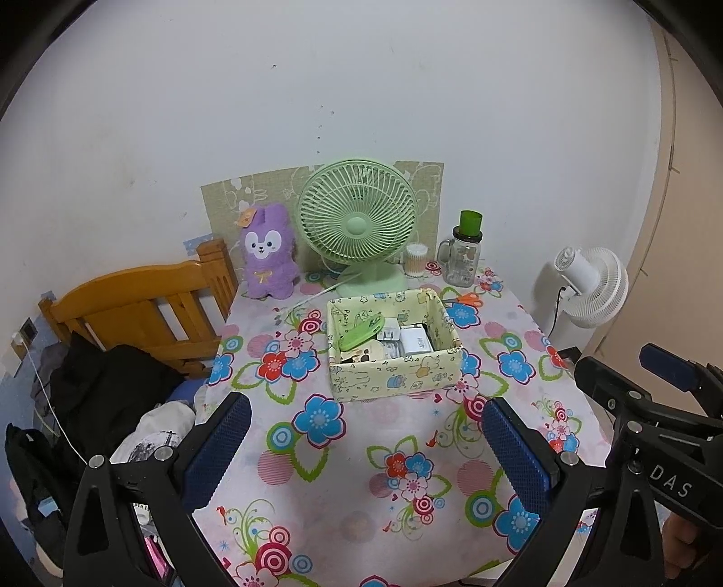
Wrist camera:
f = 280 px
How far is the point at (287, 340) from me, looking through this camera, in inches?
approximately 21.3 in
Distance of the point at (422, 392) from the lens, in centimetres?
approximately 44.2 cm
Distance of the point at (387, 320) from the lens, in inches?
approximately 19.6 in
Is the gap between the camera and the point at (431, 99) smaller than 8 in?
no
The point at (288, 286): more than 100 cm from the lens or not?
no
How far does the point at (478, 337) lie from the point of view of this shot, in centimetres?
approximately 53.0 cm
